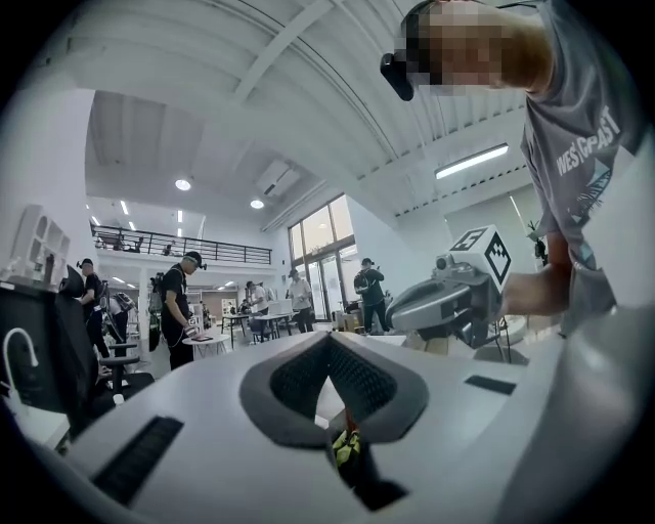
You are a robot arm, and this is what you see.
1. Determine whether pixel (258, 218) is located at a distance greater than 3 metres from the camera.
yes
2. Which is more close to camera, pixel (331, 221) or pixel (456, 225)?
pixel (456, 225)
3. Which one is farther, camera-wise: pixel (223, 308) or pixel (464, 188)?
pixel (223, 308)
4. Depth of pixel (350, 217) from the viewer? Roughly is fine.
4.6 metres
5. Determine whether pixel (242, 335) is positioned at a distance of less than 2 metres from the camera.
no
